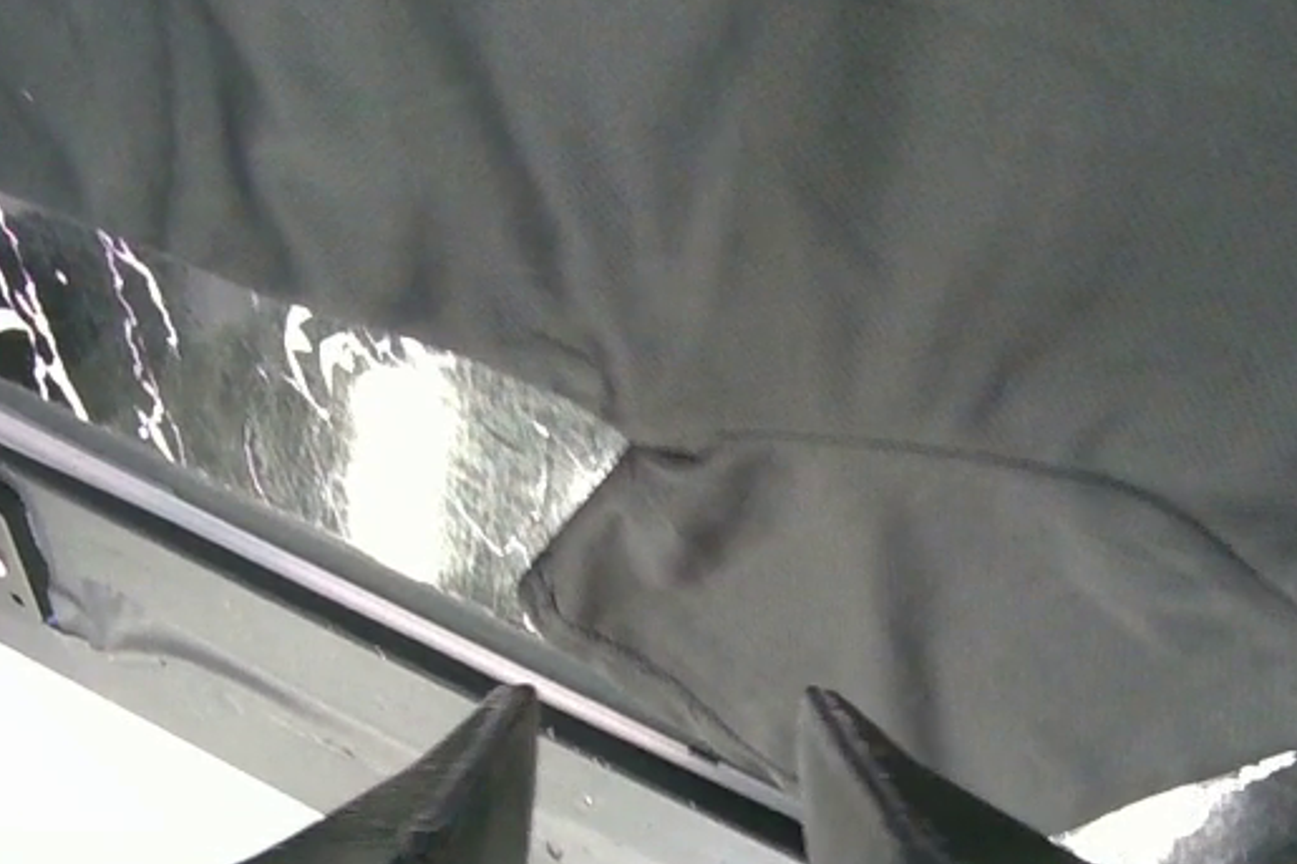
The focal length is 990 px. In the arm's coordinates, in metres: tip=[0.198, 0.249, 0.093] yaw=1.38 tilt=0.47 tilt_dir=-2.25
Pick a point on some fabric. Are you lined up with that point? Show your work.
Fabric: pixel (1011, 306)
Going straight down, the gripper lands at: (831, 448)
Gap right in the picture: about 0.031 m
Gap up in the picture: about 0.036 m
Picture right, in the arm's axes = (cos(yaw), sin(yaw)) = (cos(1.38), sin(1.38)) = (0.190, 0.982)
Picture up, in the arm's axes = (-sin(yaw), cos(yaw)) = (-0.982, 0.190)
Move = gap right * picture right + gap up * picture up = 0.031 * (0.190, 0.982) + 0.036 * (-0.982, 0.190) = (-0.029, 0.037) m
Goal = tip + move = (0.198, 0.249) + (-0.029, 0.037) = (0.169, 0.286) m
Distance to move = sqrt((-0.029)^2 + 0.037^2) = 0.047 m
Lined up (within 0.02 m)? 0.047 >= 0.02, so no
